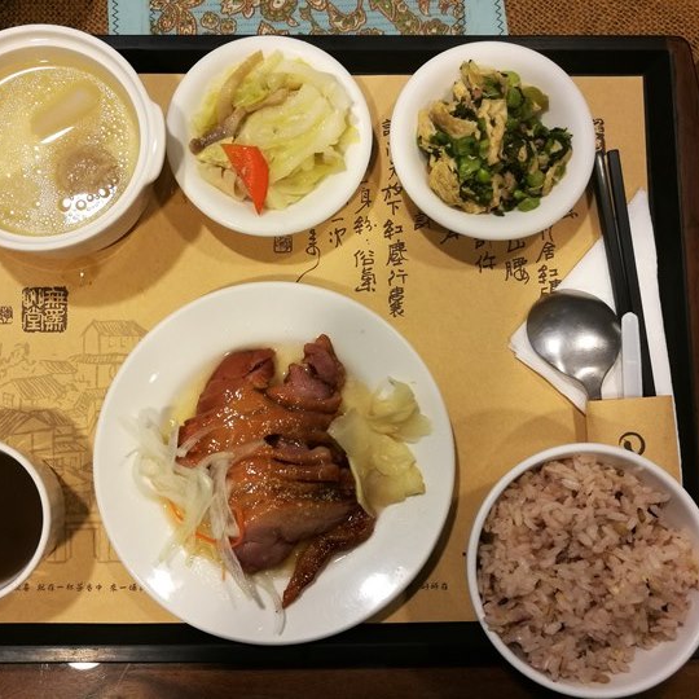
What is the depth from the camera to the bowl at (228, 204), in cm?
38.7
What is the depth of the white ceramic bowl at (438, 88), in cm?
38.8
